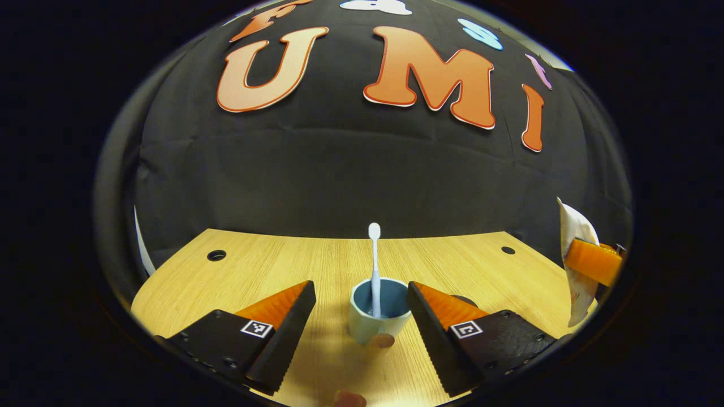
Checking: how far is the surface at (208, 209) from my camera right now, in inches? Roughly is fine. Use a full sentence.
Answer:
The z-distance from the camera to the surface at (208, 209) is 17 in.
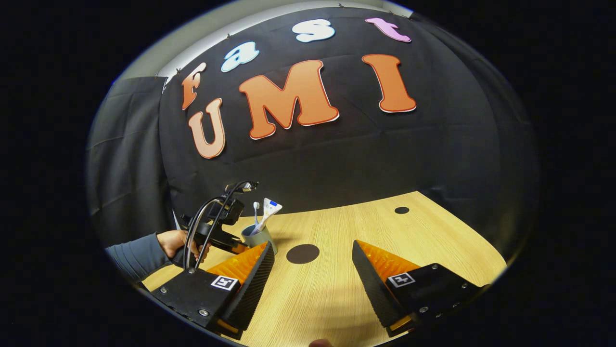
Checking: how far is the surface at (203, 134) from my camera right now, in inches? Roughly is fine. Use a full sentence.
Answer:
The z-distance from the camera to the surface at (203, 134) is 25 in.
